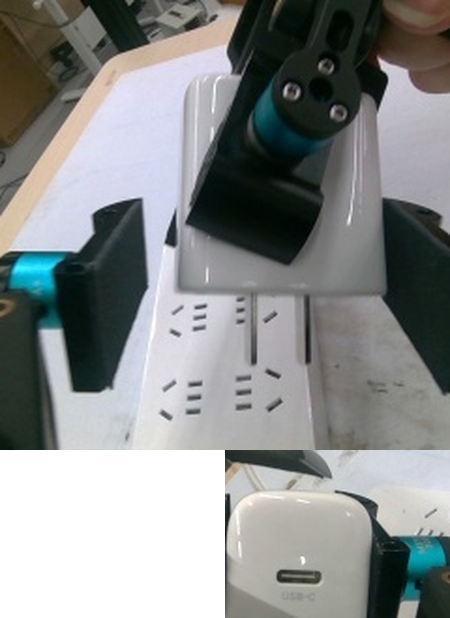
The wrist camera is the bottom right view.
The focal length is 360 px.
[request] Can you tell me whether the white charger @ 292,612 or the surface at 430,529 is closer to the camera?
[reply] the white charger @ 292,612
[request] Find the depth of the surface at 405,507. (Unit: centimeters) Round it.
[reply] roughly 24cm
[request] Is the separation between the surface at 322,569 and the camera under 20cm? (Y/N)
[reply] Y
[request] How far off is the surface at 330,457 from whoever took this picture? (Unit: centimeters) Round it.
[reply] roughly 38cm
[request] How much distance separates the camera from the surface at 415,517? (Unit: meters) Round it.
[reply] roughly 0.23m
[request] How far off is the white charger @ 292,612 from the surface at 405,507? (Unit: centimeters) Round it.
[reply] roughly 16cm
